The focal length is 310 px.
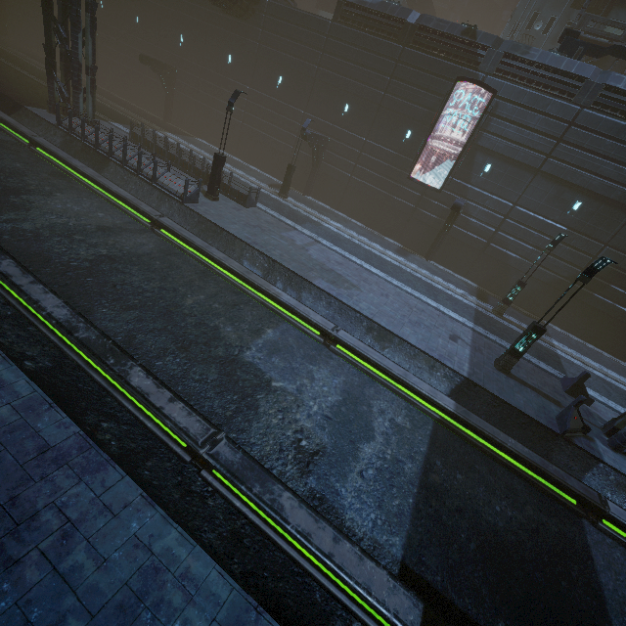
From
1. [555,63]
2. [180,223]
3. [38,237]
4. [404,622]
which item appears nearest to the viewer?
[404,622]

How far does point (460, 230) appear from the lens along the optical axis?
2361 cm

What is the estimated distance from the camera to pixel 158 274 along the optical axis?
40.3 feet

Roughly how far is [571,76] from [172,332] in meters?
26.3

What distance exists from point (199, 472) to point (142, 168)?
16755 mm

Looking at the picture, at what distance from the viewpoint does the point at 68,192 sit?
15.1m

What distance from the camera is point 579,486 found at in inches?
390

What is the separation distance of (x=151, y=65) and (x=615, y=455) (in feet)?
136

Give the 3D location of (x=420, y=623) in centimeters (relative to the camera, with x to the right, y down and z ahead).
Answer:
(187, 541, 545)

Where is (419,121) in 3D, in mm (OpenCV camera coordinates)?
(7692, -13861, 22688)

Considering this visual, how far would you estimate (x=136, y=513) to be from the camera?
4.98 metres

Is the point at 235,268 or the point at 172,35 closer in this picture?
the point at 235,268

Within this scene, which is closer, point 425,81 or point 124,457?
point 124,457

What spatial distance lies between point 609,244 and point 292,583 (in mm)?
25934

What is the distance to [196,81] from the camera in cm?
2995

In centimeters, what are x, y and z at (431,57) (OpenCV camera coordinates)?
(801, -1725, 2111)

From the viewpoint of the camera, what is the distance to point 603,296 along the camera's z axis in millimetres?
21094

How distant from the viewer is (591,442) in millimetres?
11609

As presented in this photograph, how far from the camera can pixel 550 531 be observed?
354 inches

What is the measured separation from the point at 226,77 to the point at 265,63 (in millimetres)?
4255

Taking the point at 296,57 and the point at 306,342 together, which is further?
the point at 296,57

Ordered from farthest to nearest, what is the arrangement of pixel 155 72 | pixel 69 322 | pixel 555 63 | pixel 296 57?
pixel 155 72 > pixel 296 57 > pixel 555 63 > pixel 69 322

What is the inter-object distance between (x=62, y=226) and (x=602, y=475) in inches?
873
